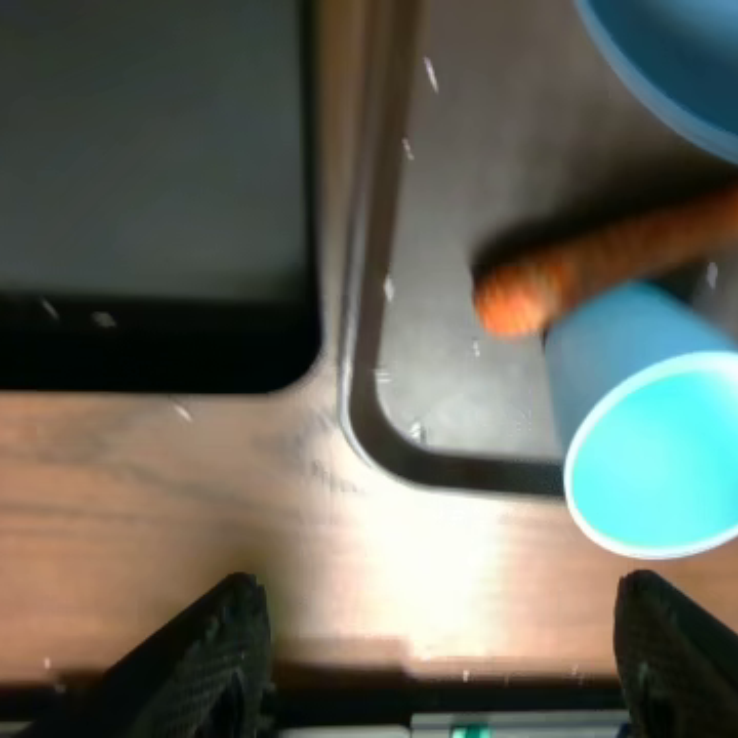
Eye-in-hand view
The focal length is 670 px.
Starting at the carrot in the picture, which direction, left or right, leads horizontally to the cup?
right
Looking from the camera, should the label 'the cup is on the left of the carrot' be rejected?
yes
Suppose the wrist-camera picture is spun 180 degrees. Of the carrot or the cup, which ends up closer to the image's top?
the cup
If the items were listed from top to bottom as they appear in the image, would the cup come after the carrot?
yes
